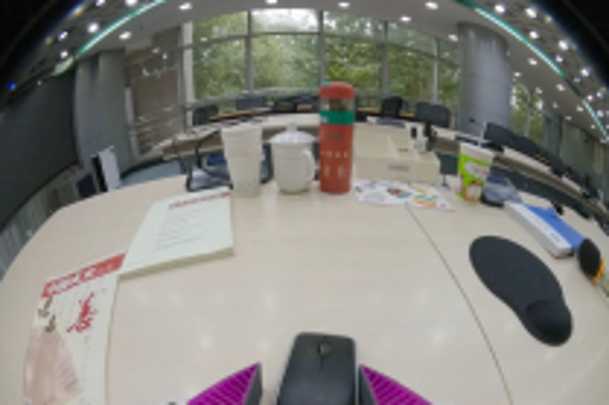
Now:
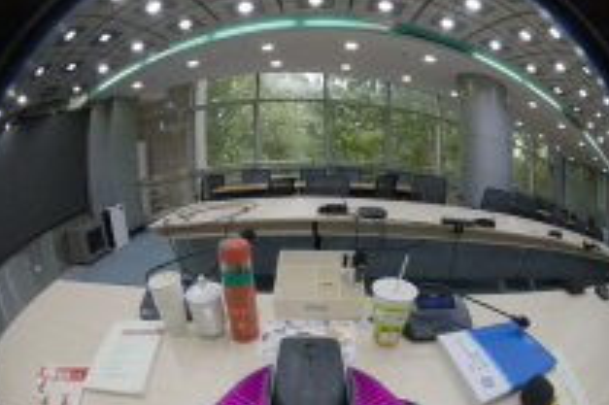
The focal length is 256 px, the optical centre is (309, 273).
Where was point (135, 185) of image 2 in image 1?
[123, 128]
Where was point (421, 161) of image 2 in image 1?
[417, 94]
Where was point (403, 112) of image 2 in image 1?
[399, 48]
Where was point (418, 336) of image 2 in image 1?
[490, 200]
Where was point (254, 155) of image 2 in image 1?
[247, 87]
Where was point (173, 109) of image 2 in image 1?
[158, 53]
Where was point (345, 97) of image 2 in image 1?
[337, 33]
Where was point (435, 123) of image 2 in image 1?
[432, 62]
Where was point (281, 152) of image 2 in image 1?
[274, 82]
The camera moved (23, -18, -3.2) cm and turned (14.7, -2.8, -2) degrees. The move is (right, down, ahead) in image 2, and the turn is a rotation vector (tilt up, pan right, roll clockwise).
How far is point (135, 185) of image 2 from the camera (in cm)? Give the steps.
Same point in image 1: (123, 128)
Lens distortion: too large to triangulate
Estimated depth ≈ 423.2 cm
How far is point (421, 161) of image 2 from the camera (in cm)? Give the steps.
Same point in image 1: (417, 94)
Lens distortion: too large to triangulate
Estimated depth ≈ 492.7 cm
